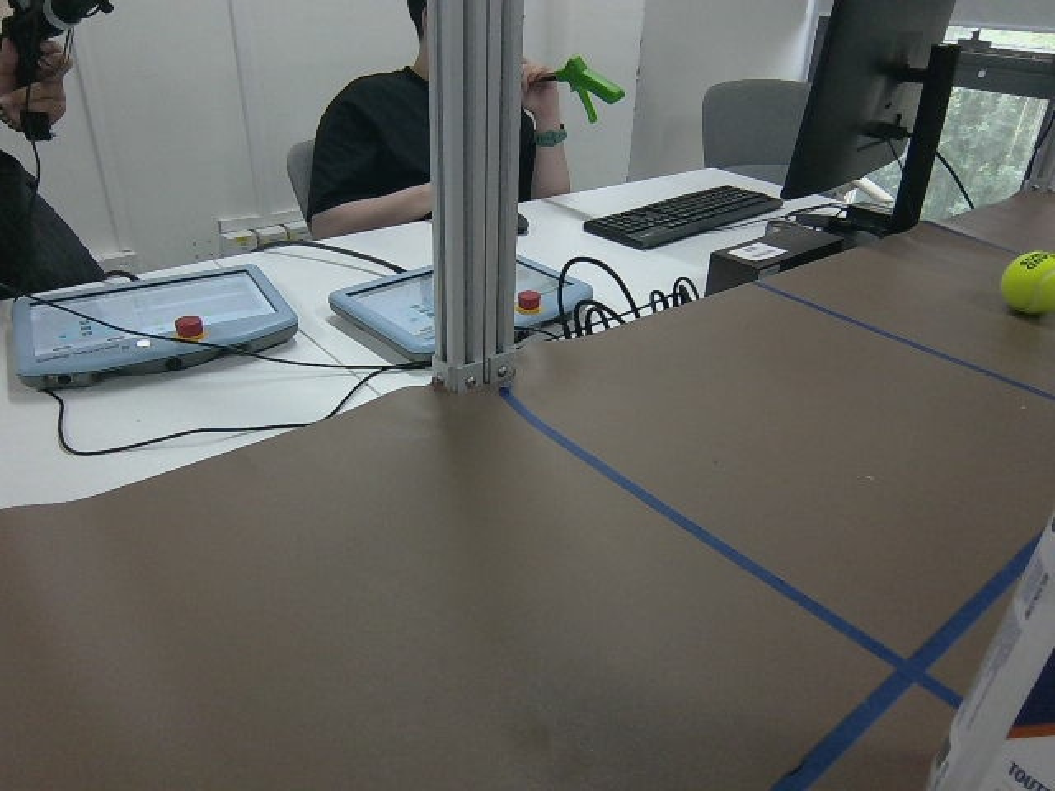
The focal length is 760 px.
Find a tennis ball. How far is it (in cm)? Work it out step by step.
Position in the image: (1027, 284)
Edge pixels: (1027, 252), (1027, 313)
Size in pixels = 313 - 252 = 61 px
Real size ≈ 6.6 cm
Distance = focal length × real size / size in pixels = 760 × 6.6 / 61 = 82.2 cm
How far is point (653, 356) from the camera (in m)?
0.71
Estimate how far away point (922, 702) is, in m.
0.38
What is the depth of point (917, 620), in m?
0.43
